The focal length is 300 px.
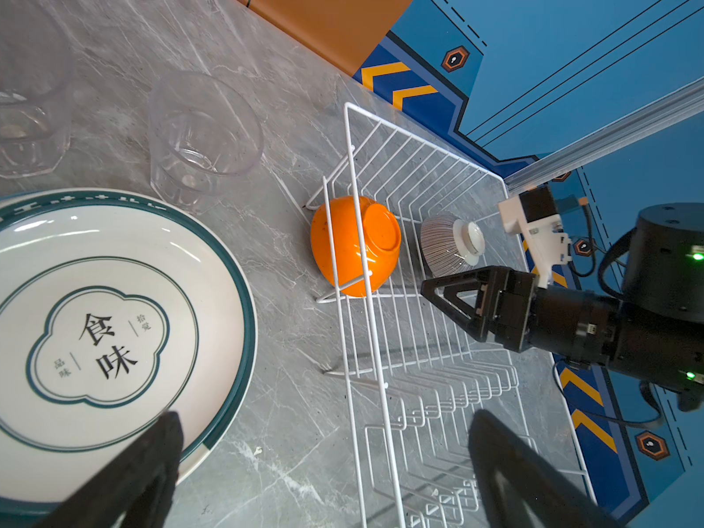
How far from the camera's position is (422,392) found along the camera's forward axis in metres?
0.41

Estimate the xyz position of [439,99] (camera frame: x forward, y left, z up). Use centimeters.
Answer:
(62.2, -17.7, 31.9)

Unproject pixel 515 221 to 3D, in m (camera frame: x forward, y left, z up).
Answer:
(0.304, -0.159, 0.040)

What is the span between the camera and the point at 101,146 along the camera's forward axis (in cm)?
24.0

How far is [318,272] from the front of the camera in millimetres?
355

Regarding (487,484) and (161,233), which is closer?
(487,484)

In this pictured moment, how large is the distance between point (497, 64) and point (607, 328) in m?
0.51

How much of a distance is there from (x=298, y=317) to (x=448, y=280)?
162 millimetres

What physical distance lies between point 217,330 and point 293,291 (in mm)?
104

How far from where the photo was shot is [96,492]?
58 millimetres

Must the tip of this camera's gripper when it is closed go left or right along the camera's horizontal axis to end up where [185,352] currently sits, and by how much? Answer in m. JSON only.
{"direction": "left", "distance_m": 0.120}

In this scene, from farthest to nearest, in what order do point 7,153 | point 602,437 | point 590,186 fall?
point 590,186 > point 602,437 > point 7,153

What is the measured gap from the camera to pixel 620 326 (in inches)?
9.77

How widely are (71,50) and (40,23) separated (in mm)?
27

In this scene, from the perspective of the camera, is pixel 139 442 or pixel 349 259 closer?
pixel 139 442

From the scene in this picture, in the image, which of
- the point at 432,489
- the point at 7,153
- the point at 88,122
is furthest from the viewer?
the point at 432,489

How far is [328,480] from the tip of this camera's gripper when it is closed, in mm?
252

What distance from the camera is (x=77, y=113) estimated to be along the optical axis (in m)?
0.23

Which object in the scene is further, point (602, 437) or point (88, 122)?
point (602, 437)

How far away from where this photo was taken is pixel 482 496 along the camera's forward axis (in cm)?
9.5

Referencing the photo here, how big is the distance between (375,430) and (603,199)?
2.534 ft

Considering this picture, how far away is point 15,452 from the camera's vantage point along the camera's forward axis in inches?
5.86

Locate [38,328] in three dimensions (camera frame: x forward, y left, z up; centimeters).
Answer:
(16.9, 19.6, -3.8)

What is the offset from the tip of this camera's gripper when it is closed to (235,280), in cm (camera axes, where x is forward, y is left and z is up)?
(15.1, 9.2, 3.6)

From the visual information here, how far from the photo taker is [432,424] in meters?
0.41

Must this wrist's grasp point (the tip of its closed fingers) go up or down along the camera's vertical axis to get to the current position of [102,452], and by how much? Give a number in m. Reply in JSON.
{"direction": "down", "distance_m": 0.060}

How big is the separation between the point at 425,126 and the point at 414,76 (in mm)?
136
